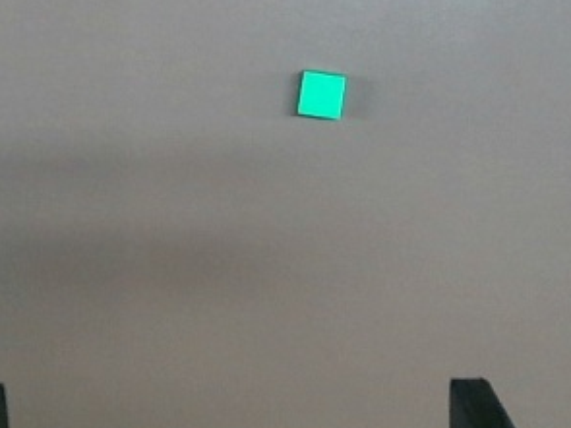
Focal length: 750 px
A string stretched from the green cube at 322,95 to the spot at 74,43 would measure 22.2 centimetres.
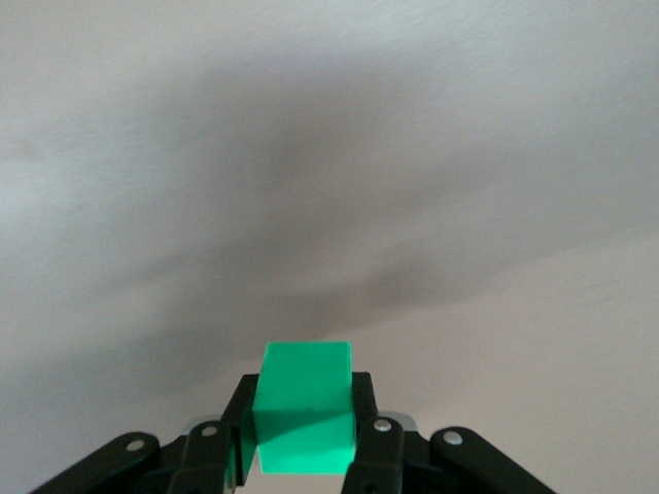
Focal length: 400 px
A string stretched from the spot at 296,340 to the green cube at 306,402 would measure 10.5 centimetres.
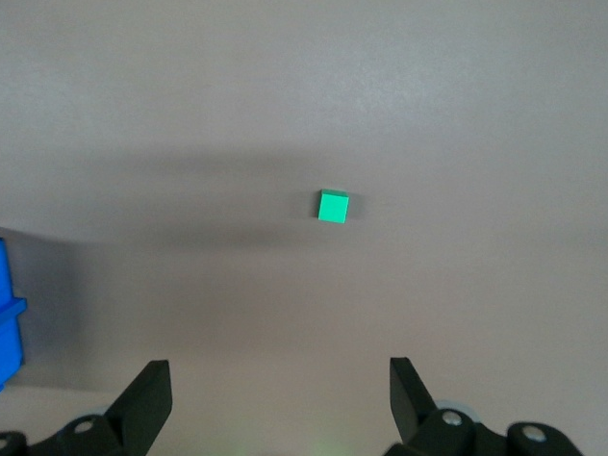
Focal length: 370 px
A string stretched from the green cube at 333,207 to the spot at 445,421 would measure 39.7 centimetres.
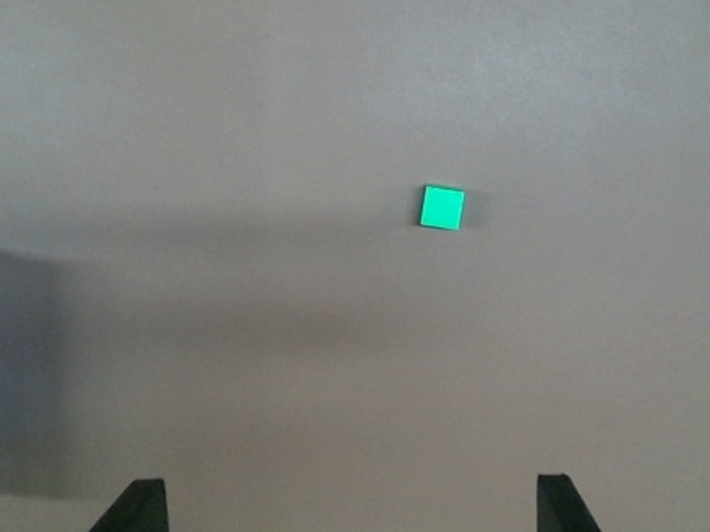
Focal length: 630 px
A string stretched from the spot at 608,500 to the green cube at 441,208 would measure 36.8 centimetres.
